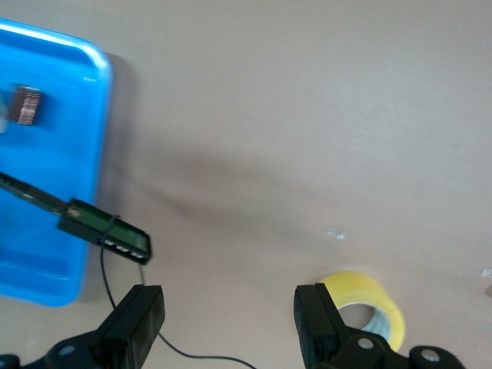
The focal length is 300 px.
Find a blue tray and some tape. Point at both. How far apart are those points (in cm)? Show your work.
Blue tray: at (54, 154), depth ≈ 37.6 cm
Tape: at (349, 287), depth ≈ 35.3 cm
Offset across the image ≈ 40.2 cm
Depth offset = 37.6 - 35.3 = 2.3 cm
Distance = √(offset across the image² + depth offset²) = √(40.2² + 2.3²) = 40.3 cm
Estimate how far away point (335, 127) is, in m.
0.352
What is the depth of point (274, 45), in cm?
33.9
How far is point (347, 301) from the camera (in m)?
0.346
